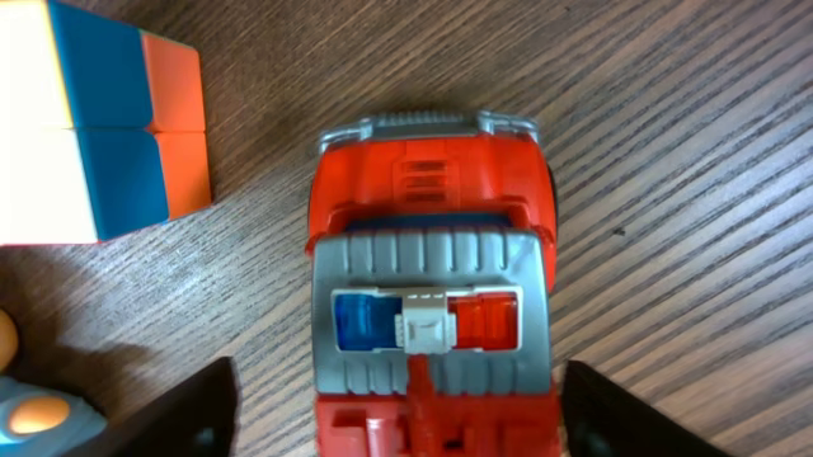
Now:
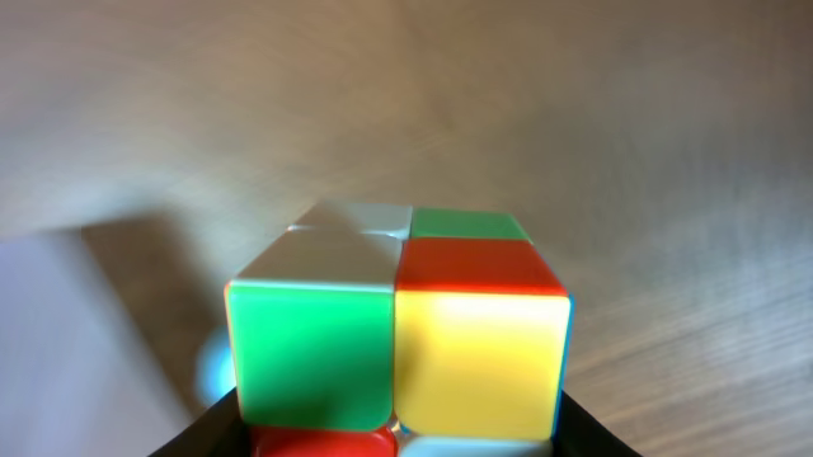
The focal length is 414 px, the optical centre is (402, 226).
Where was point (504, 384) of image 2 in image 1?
moved
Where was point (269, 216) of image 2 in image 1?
out of view
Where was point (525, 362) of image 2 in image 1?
moved
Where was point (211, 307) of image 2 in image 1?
out of view
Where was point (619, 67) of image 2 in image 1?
out of view
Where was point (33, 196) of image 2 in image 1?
out of view
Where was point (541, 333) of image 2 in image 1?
moved
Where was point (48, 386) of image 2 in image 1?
out of view
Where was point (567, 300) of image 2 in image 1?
moved
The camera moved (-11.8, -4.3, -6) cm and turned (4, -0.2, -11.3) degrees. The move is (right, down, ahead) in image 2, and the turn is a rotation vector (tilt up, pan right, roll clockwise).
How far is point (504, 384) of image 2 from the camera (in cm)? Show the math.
In image 1: it moved, so can't triangulate
Depth by eye ≈ 6.2 cm
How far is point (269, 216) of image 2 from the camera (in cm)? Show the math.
In image 1: out of view, so can't triangulate
Depth by eye ≈ 20.9 cm
